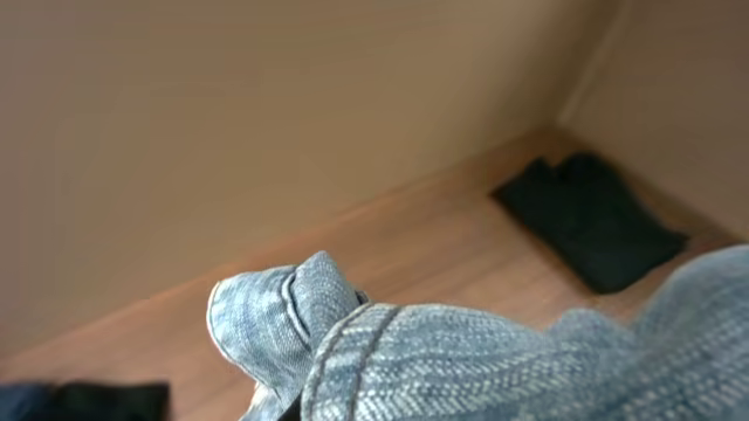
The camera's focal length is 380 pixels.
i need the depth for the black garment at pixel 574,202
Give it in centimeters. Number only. 76.3
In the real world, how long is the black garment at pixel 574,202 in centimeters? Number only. 33.8
